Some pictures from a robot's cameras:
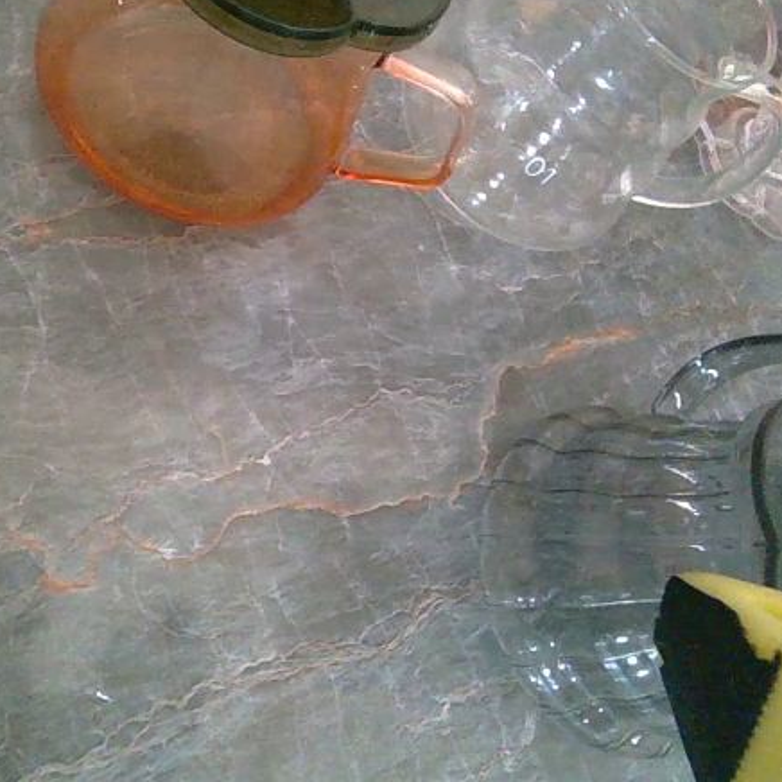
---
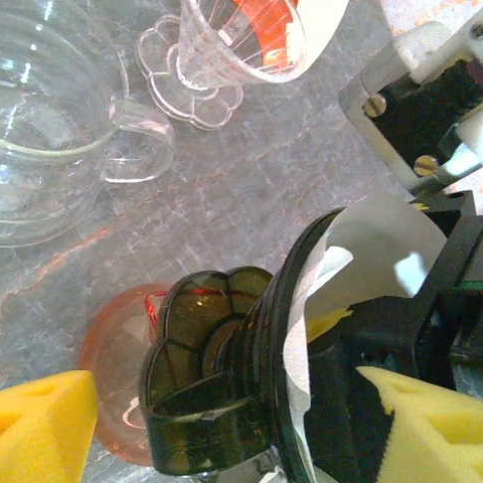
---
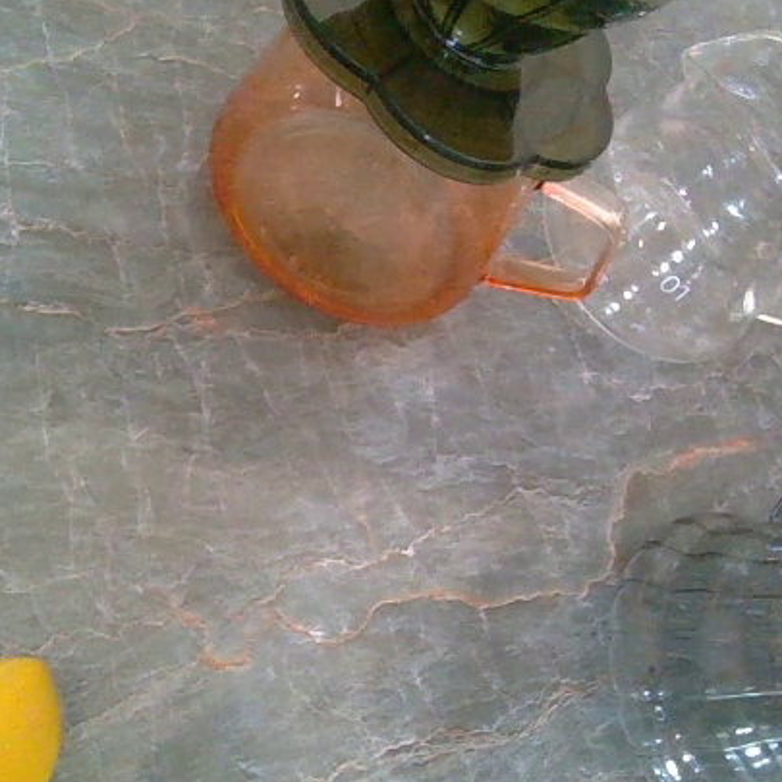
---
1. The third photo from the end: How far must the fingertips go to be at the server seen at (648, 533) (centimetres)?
The fingertips are 12.7 cm from the server seen at (648, 533).
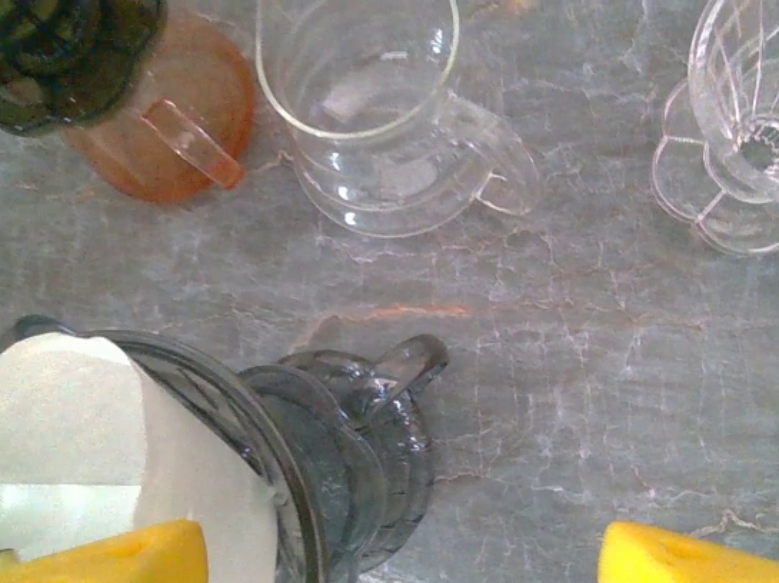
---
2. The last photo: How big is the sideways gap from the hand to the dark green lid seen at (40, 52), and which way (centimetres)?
My estimate is 14.6 cm to the left.
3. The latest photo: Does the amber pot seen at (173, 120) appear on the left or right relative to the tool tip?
My answer: left.
